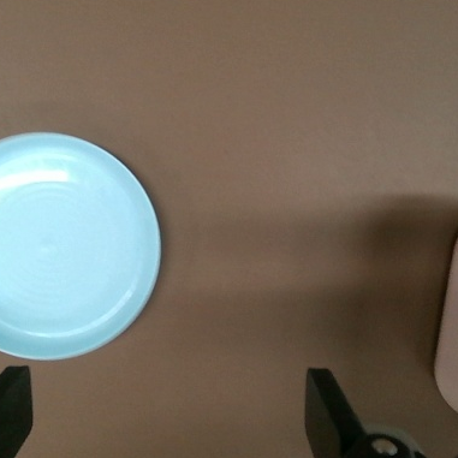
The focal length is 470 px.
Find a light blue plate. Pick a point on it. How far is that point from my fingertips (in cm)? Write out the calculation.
Where the fingertips would meet: at (168, 394), depth ≈ 16.4 cm
Light blue plate: at (45, 243), depth ≈ 39.3 cm
Ahead = object depth - fingertip depth = 39.3 - 16.4 = 22.9 cm
Right of the fingertips ≈ -11.8 cm
Down from the fingertips ≈ -4.1 cm
Straight-line distance = sqrt(ahead^2 + right^2 + down^2) = sqrt(22.9^2 + (-11.8)^2 + (-4.1)^2) = 26.1 cm
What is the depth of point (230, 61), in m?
0.41
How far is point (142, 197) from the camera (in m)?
0.39
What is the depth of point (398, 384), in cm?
44.0
